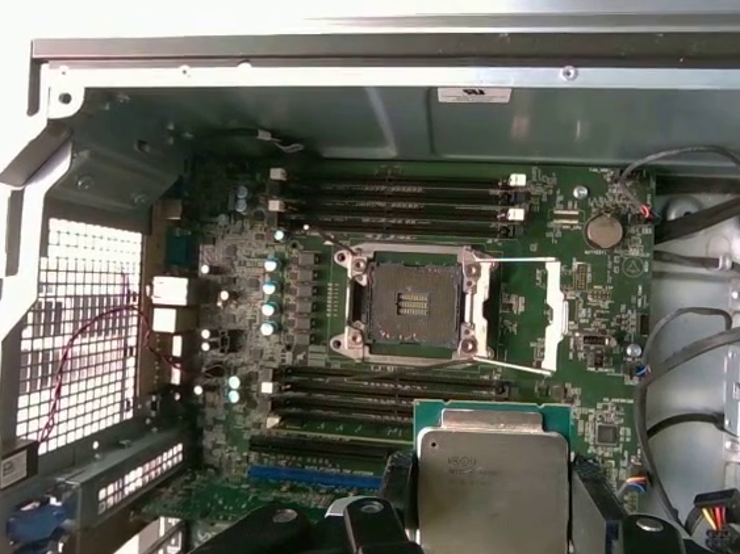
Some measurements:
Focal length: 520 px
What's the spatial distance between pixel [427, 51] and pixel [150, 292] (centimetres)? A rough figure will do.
Estimated: 23 cm.
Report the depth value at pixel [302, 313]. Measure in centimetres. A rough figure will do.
33 cm.
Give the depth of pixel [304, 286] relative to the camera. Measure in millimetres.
333 mm, roughly.
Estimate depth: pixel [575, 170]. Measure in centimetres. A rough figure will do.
Maybe 31 cm.
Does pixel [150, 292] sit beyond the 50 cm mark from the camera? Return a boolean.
False
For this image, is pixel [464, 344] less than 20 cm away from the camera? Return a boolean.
False
